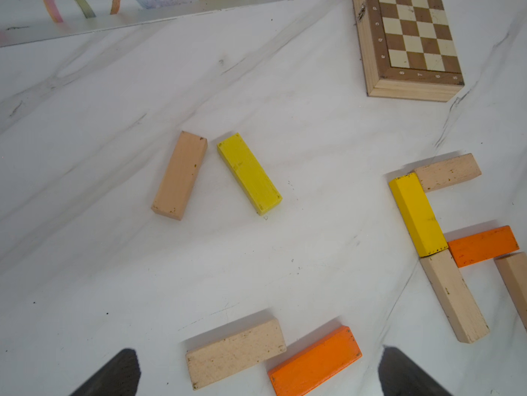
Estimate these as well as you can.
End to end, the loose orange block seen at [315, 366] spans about 8.8 cm.
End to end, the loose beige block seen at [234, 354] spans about 8.8 cm.
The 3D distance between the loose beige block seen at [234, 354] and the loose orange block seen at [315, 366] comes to 7.6 cm.
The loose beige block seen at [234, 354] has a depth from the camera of 23.0 cm.
